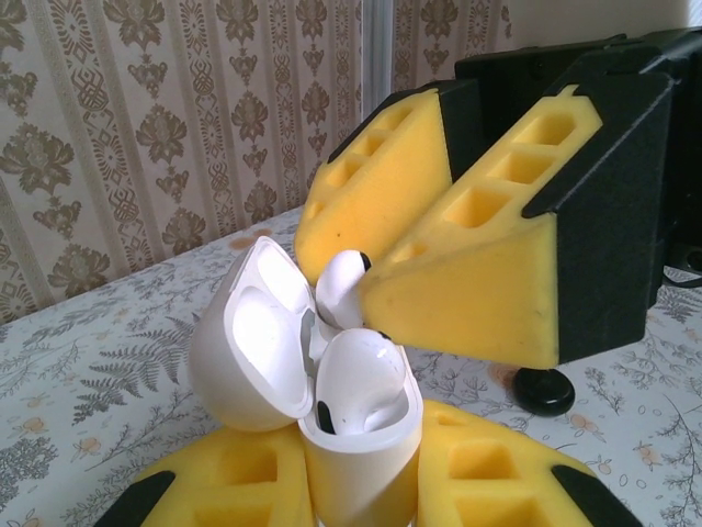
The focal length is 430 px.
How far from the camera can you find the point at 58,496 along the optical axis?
290mm

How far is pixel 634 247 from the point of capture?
3.24 inches

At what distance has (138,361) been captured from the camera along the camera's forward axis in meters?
0.406

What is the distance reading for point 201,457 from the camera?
67 millimetres

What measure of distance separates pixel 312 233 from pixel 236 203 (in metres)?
0.585

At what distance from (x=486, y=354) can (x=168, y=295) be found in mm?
488

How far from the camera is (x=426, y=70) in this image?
75.4 centimetres

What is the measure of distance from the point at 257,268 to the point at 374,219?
0.143 ft

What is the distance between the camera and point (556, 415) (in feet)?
1.133

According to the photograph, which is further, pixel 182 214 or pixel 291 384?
pixel 182 214

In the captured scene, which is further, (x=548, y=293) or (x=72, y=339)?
(x=72, y=339)

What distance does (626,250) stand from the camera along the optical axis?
82 millimetres

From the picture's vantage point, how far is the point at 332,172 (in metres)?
0.126

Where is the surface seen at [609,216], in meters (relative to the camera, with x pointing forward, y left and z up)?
(0.076, -0.046, 0.008)

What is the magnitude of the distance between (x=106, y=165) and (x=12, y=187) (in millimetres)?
96

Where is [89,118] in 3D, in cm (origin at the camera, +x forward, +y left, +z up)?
(47.1, 29.5, 16.3)

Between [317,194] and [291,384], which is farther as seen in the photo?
[317,194]

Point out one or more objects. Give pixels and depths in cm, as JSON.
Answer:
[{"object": "lid", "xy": [258, 340], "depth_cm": 6.6}, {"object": "charging case", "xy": [368, 422], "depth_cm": 6.9}]
